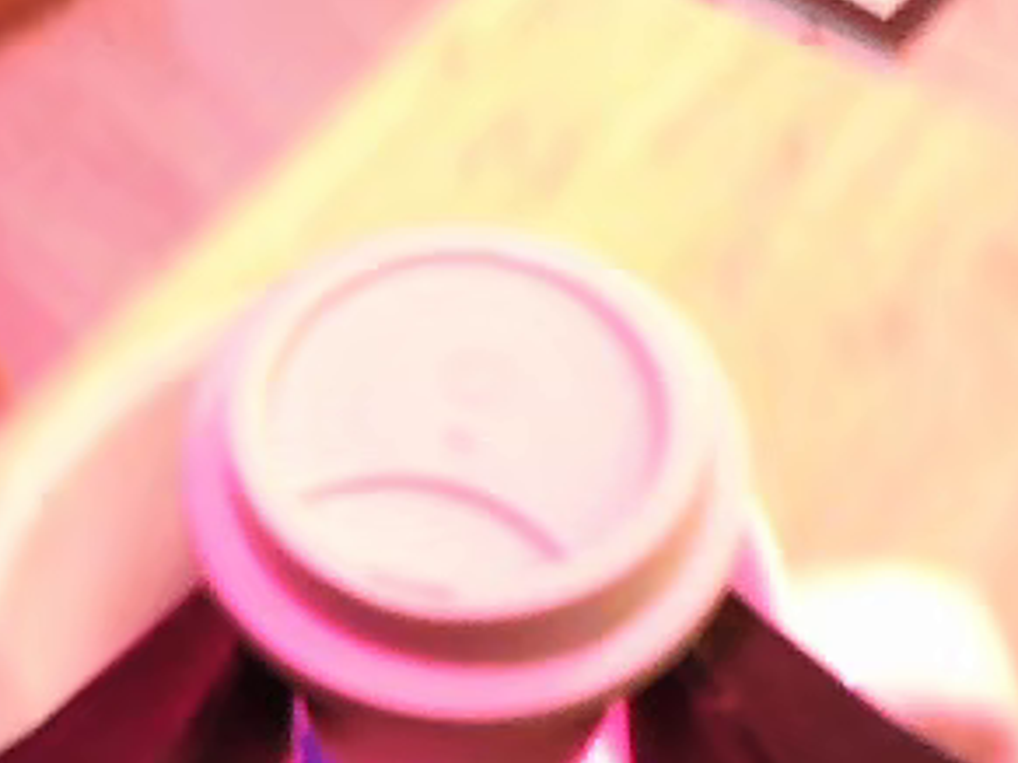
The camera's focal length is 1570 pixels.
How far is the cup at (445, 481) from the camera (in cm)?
9.9
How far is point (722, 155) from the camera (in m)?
0.290
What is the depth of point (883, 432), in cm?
25.3
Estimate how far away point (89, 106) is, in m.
1.273
